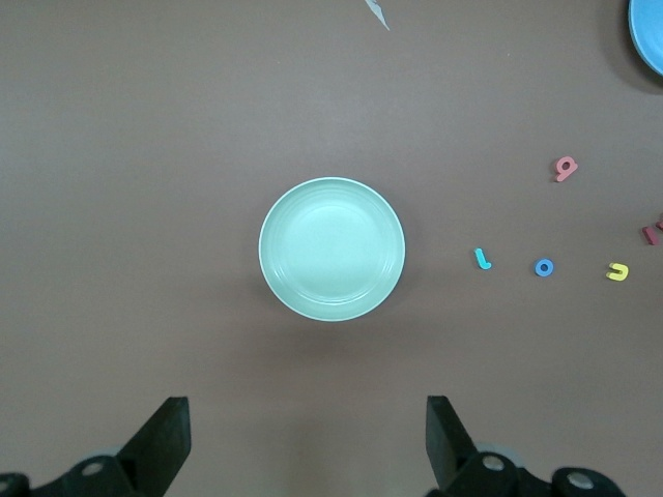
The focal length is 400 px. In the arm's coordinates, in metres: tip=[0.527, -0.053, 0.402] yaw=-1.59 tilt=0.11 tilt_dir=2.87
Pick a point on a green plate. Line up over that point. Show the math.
Green plate: at (333, 240)
Going straight down, the gripper lands at: (335, 241)
Error right in the picture: about -0.003 m
Error up in the picture: about 0.001 m
Picture right, in the arm's axes = (cos(yaw), sin(yaw)) = (cos(-1.59), sin(-1.59)) = (-0.019, -1.000)
Picture up, in the arm's axes = (-sin(yaw), cos(yaw)) = (1.000, -0.019)
Move = error right * picture right + error up * picture up = -0.003 * (-0.019, -1.000) + 0.001 * (1.000, -0.019) = (0.001, 0.003) m
Goal = tip + move = (0.527, -0.053) + (0.001, 0.003) = (0.528, -0.050) m
Length of the move = sqrt(0.001^2 + 0.003^2) = 0.003 m
Already lined up (within 0.02 m)? 0.003 < 0.02, so yes
